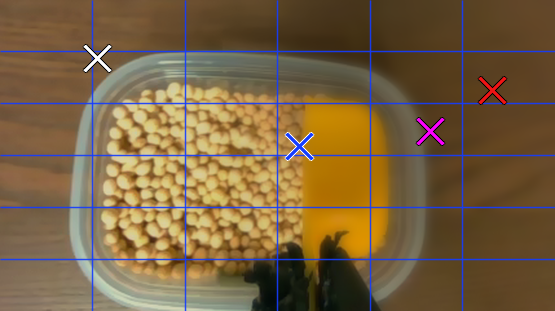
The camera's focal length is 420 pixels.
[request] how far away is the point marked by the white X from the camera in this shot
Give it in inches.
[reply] 10.4 inches.
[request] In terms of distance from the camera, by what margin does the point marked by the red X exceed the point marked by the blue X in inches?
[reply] 2.6 inches.
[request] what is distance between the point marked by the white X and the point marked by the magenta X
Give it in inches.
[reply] 8.7 inches.
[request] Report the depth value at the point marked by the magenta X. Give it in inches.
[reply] 11.1 inches.
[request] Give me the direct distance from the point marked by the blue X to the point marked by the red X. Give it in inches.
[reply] 6.3 inches.
